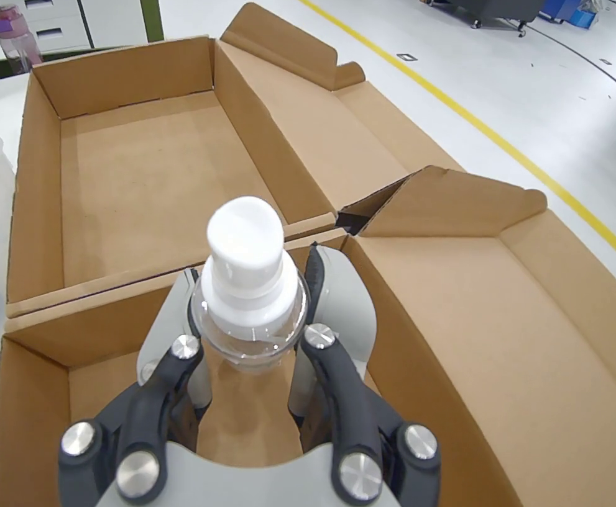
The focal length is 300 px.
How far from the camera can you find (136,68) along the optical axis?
33.9 centimetres

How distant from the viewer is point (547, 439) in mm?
163

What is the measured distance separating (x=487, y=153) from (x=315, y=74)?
144.5cm

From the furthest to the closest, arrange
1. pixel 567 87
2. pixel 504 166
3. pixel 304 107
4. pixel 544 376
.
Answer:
pixel 567 87, pixel 504 166, pixel 304 107, pixel 544 376

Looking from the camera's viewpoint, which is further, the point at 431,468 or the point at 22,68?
the point at 22,68

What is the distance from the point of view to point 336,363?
3.18 inches

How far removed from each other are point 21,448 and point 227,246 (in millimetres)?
164

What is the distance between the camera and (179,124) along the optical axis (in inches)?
13.91

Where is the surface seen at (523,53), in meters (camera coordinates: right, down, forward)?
(1.876, -1.742, 2.770)

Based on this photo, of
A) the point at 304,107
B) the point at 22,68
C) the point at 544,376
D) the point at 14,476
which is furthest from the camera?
the point at 22,68

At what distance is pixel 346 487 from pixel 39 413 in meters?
0.186

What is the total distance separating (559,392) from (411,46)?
9.029 ft

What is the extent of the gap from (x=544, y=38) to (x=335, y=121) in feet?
14.091

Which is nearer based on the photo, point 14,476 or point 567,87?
point 14,476

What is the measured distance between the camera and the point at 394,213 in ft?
0.675

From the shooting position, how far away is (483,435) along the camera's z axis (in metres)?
0.145

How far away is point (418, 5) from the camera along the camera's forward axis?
3.129 meters

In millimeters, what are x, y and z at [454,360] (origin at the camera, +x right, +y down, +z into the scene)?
(78, 59, 168)

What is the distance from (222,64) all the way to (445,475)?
1.434 ft

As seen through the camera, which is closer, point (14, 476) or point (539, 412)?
point (14, 476)

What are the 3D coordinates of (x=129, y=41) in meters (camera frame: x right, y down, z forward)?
(-0.988, -1.194, 1.539)

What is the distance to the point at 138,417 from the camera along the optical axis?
61 mm

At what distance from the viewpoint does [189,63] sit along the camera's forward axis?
14.42 inches
